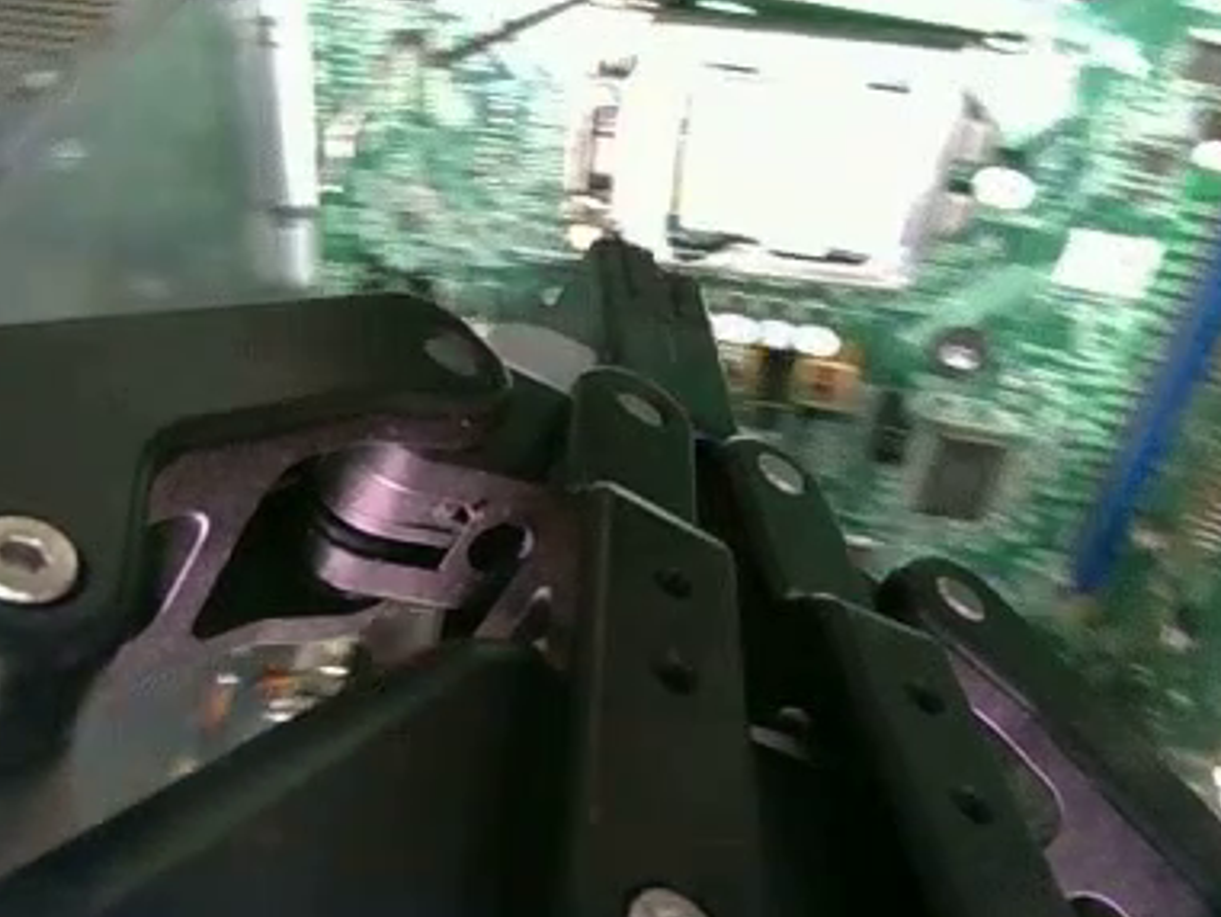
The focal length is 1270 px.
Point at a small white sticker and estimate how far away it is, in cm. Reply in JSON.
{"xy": [1104, 261], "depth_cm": 21.5}
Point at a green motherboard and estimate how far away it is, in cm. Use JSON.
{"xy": [940, 110], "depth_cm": 19.9}
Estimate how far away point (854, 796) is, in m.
0.087
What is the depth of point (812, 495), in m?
0.126
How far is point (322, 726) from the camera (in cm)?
7.7
